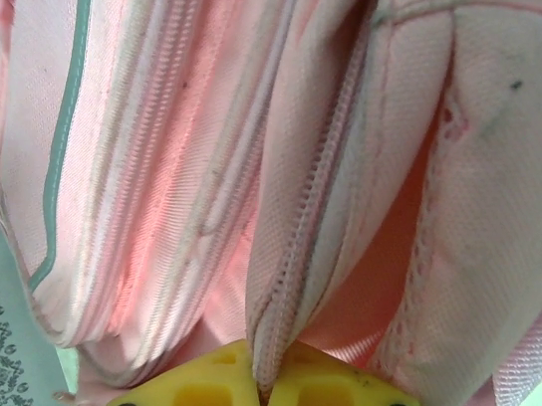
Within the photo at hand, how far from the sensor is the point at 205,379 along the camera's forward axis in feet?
0.23

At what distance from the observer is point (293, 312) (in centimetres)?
7.2

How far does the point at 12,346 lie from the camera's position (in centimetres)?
55.3

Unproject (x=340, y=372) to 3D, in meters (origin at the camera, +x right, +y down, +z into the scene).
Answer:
(0.013, 0.031, 0.072)

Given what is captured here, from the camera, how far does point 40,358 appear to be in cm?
57.3

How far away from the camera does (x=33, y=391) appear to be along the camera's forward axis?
0.56m

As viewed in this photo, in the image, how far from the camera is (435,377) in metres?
0.07

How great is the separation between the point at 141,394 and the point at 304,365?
0.03m

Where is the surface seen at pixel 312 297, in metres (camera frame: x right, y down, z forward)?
(0.008, 0.017, 0.072)

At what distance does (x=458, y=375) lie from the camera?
73 millimetres

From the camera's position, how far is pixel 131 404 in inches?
2.44

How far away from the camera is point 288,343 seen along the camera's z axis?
2.86 inches

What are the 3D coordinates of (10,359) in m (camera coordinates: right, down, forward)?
(-0.377, 0.227, 0.548)
